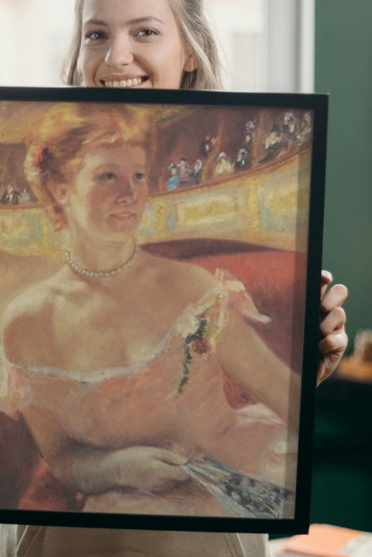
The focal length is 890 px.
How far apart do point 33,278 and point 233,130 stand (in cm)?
27

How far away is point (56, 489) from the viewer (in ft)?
3.25

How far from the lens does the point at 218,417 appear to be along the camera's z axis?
100 cm

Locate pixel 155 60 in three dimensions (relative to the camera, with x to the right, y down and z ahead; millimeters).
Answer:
(-39, -283, 1143)

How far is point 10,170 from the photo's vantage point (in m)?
0.96

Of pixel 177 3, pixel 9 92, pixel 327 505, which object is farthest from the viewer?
pixel 327 505

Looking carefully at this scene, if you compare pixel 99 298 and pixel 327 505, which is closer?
pixel 99 298

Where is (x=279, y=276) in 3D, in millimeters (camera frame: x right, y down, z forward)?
(103, -2, 981)

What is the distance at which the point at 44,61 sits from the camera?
2.68 meters

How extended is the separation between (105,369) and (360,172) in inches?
73.0

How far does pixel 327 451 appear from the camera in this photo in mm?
2499

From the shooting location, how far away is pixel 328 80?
104 inches

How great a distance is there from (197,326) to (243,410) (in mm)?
107

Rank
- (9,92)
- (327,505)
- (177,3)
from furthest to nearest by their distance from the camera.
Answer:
(327,505) → (177,3) → (9,92)

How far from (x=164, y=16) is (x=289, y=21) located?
161 centimetres

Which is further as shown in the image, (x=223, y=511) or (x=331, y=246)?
(x=331, y=246)

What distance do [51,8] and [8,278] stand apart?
189 cm

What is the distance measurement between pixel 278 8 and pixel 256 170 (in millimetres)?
1854

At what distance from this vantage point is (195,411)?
100 cm

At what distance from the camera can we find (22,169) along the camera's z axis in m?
0.96

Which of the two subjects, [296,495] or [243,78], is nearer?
[296,495]

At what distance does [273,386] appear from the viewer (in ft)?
3.28

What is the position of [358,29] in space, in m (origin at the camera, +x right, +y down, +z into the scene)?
(0.51, -0.74, 2.65)
